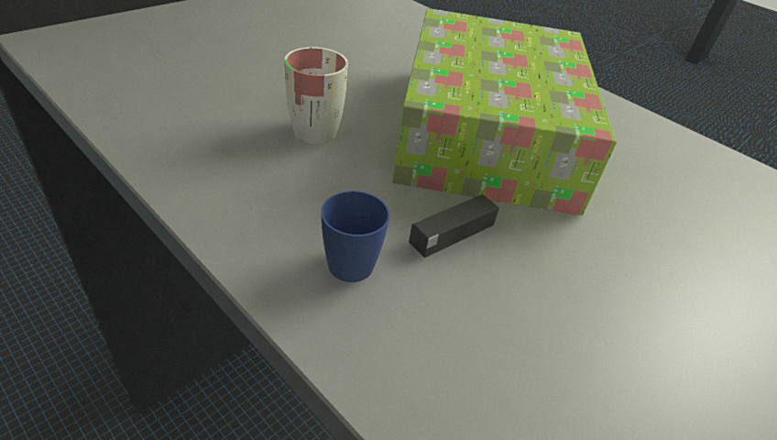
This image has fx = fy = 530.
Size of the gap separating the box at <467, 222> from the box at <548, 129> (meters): 0.019
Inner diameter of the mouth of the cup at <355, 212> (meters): 0.044
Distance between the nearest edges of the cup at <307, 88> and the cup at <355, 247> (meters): 0.128
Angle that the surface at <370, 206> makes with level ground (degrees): 86
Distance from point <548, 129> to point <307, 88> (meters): 0.205
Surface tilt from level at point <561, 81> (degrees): 0
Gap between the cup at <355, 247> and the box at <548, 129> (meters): 0.085
